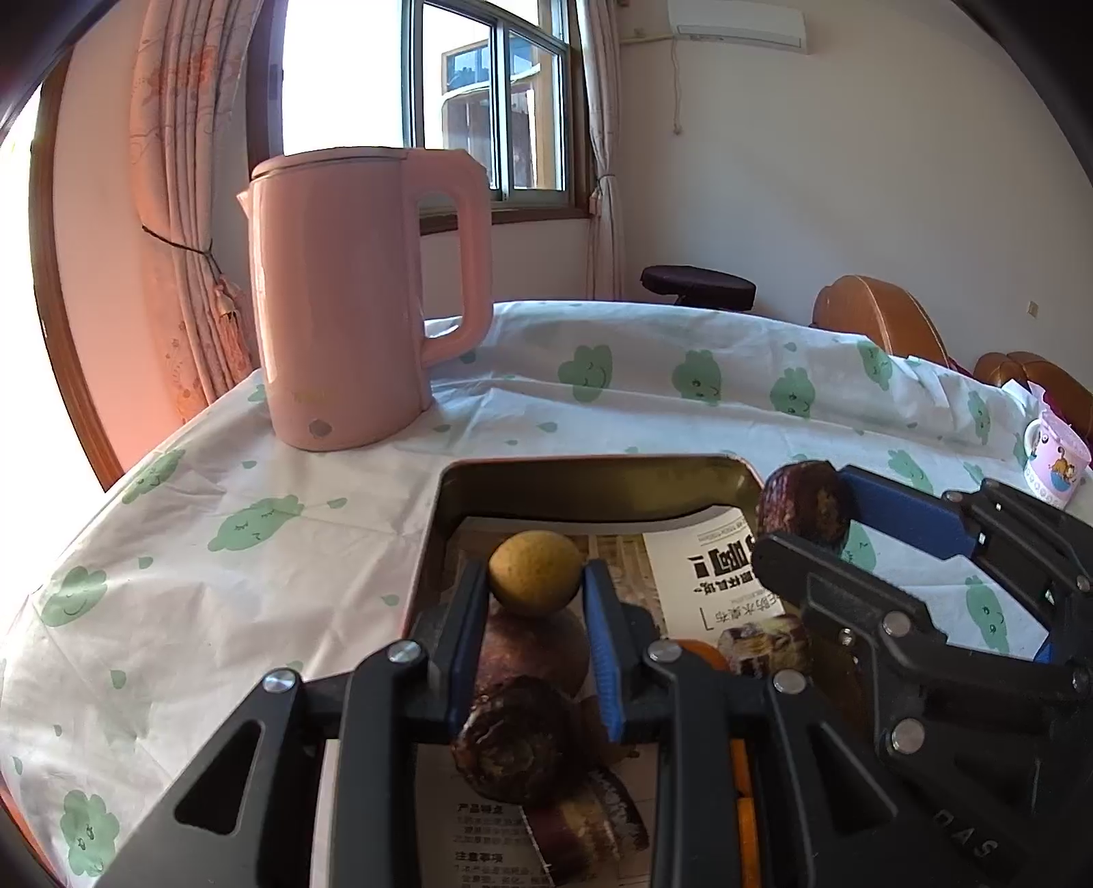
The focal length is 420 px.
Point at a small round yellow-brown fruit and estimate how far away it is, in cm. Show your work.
Location: (535, 574)
Edge pixels: (489, 573), (580, 573)
Apparent span = 580 - 489 = 91 px
True span: about 2.5 cm
Depth = focal length * true span / apparent span = 420 * 2.5 / 91 = 11.5 cm
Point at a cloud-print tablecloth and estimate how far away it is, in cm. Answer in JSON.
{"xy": [226, 547], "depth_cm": 19.2}
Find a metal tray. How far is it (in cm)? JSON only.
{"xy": [595, 479], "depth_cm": 20.0}
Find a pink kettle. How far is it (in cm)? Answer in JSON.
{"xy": [349, 294], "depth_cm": 23.9}
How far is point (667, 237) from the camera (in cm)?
208.9
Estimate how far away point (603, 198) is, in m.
1.87
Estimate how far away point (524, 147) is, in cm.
154.3
